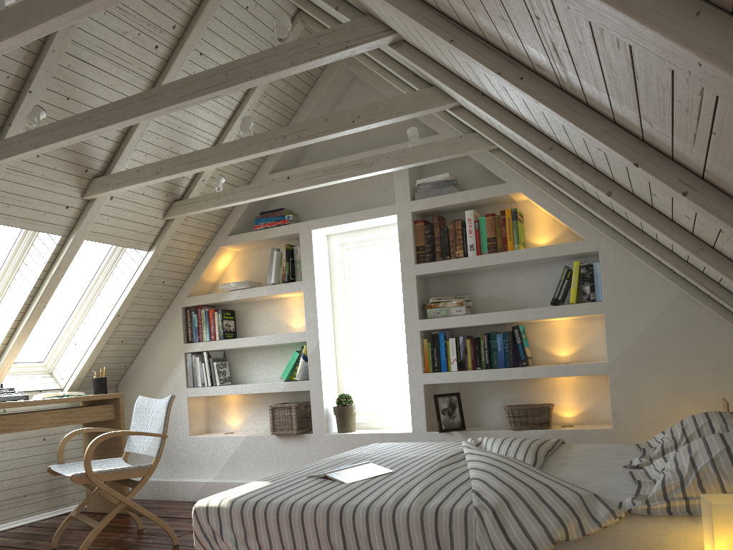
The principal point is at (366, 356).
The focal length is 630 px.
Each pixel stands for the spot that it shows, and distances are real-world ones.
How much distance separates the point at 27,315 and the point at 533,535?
3.26 meters

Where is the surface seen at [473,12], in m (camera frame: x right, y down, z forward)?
(0.19, -0.62, 1.13)

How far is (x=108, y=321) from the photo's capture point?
13.8 feet

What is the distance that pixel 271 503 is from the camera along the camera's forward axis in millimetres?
2027

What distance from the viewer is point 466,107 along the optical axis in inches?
96.3

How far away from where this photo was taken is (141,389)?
475 centimetres

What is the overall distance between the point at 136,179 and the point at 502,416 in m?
2.42

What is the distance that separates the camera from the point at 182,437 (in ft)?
15.0

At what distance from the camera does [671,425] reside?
10.4 ft

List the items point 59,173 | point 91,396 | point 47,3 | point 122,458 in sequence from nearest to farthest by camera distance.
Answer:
1. point 47,3
2. point 59,173
3. point 122,458
4. point 91,396

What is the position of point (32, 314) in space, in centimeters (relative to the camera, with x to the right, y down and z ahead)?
(-195, -25, 367)

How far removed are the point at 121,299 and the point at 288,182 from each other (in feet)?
4.82

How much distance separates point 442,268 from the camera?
370 cm

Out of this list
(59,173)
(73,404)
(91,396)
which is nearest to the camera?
(59,173)

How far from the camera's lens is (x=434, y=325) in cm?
372

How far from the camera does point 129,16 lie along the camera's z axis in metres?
2.87

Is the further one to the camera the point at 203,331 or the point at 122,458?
the point at 203,331

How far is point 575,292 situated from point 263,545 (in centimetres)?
223

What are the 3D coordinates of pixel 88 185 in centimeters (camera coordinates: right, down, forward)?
(-149, -92, 336)

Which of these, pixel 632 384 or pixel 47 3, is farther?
pixel 632 384

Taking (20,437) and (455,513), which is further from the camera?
(20,437)

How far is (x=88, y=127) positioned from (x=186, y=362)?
7.47 feet

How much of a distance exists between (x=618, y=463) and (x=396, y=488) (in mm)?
879
